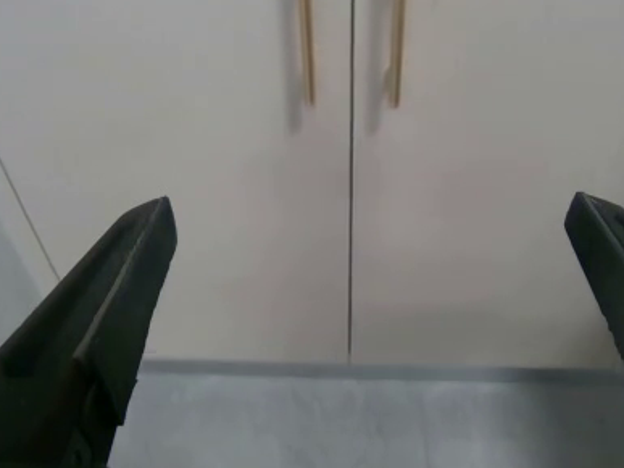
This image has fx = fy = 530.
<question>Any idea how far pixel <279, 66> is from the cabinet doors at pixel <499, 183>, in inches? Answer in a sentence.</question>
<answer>A string stretched from pixel <279, 66> to the cabinet doors at pixel <499, 183> would measure 10.0 inches.</answer>
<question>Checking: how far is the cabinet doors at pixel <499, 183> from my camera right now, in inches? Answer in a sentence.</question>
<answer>The cabinet doors at pixel <499, 183> sits 21.4 inches from the camera.</answer>
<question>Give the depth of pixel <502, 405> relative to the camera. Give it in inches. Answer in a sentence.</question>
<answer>In camera coordinates, pixel <502, 405> has a depth of 32.3 inches.</answer>
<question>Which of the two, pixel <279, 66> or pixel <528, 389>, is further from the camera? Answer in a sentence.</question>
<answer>Between pixel <279, 66> and pixel <528, 389>, the object deeper in the scene is pixel <528, 389>.</answer>
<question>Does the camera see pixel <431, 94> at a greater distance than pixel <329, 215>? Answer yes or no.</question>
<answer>no</answer>
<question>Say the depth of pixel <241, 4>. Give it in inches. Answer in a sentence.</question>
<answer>Pixel <241, 4> appears at a camera distance of 17.4 inches.</answer>
